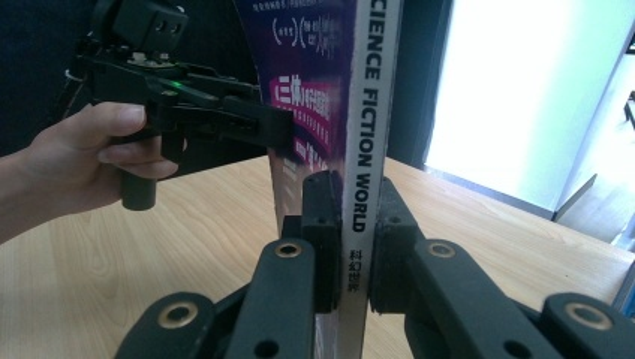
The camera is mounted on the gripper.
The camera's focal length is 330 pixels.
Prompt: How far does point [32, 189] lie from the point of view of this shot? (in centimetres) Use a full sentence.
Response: In camera coordinates, point [32, 189] has a depth of 21.9 cm.

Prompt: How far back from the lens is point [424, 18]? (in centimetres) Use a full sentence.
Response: The estimated depth of point [424, 18] from the camera is 133.6 cm.

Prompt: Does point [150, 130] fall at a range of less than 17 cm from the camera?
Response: nope

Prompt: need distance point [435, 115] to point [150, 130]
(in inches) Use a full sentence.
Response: A string stretched from point [435, 115] to point [150, 130] would measure 72.4 in.

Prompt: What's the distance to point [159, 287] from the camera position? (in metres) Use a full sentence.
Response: The depth of point [159, 287] is 0.311 m.

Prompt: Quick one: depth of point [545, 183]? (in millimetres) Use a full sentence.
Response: Point [545, 183] is at a depth of 1517 mm.

